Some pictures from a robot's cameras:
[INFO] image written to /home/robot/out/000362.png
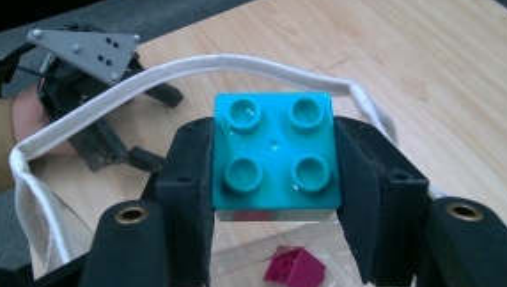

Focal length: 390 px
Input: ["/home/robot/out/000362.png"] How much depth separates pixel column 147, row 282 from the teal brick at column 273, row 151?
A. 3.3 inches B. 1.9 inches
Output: B
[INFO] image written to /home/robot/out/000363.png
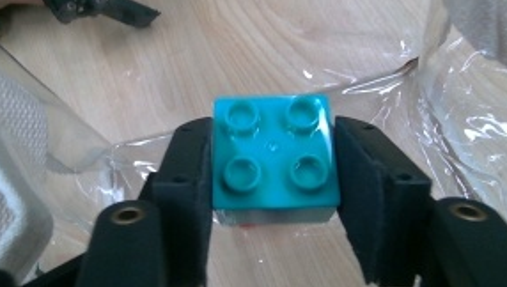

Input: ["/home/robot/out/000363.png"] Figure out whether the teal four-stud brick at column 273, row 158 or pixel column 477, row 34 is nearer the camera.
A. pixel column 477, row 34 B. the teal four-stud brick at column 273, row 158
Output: B
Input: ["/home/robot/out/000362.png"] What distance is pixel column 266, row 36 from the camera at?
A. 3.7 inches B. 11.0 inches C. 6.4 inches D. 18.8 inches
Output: D
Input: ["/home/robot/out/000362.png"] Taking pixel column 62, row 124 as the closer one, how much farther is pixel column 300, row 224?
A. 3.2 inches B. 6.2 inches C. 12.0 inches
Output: B
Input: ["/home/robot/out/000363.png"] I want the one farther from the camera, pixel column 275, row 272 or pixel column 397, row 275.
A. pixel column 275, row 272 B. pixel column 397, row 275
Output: A
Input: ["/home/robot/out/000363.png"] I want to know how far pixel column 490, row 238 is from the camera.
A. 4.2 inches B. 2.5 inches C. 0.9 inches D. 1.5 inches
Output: B
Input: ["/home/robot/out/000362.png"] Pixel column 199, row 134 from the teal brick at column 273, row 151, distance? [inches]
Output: 0.8 inches
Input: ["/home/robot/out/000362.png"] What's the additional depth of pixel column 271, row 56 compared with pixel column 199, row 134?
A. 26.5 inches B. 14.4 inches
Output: B
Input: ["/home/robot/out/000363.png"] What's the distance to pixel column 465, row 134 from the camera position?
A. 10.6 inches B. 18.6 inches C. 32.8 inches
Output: A
